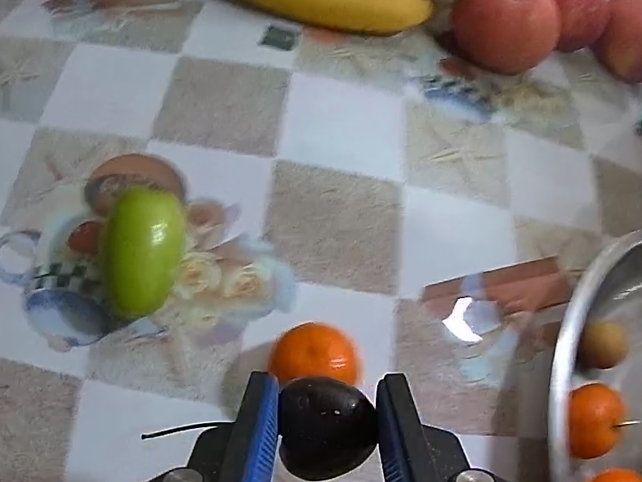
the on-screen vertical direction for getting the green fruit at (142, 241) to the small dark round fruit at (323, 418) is down
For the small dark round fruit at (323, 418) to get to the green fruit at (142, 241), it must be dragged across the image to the left.
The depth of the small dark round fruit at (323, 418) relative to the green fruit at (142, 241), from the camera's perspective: closer.
